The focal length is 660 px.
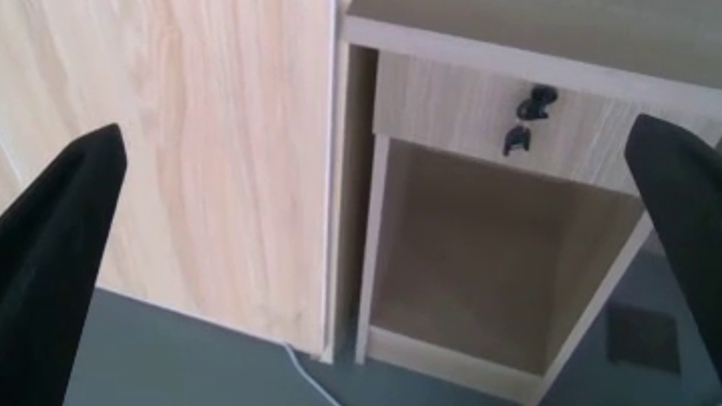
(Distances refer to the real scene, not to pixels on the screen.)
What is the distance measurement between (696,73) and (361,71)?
10.95 inches

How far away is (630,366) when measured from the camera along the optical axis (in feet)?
3.624

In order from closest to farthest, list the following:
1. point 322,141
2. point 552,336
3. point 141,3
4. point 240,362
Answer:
point 141,3 → point 322,141 → point 552,336 → point 240,362

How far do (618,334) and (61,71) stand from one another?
94.7cm

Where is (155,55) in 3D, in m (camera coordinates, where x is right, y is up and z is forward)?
(-0.199, 0.142, 0.615)

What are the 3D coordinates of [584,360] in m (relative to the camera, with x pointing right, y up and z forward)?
(0.360, -0.256, 1.106)

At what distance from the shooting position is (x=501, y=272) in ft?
3.492

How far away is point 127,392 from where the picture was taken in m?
1.016

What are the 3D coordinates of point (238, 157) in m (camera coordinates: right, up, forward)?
(-0.134, 0.048, 0.704)

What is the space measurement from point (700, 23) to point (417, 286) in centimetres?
59.2

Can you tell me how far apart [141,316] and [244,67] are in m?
0.638

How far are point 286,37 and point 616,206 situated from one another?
44.1cm

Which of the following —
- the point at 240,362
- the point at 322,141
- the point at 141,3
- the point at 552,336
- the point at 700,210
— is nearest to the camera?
the point at 700,210

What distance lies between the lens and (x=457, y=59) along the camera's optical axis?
0.538m

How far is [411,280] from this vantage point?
1.044m

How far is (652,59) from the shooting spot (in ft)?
1.725

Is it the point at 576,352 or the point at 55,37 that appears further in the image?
the point at 576,352

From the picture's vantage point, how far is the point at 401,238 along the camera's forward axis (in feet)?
3.539

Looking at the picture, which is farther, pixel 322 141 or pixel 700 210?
pixel 322 141

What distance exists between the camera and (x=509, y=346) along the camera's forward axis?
99.8cm

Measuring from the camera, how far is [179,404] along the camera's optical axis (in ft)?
3.329

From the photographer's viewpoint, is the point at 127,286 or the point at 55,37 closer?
the point at 55,37

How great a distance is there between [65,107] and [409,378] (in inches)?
26.33
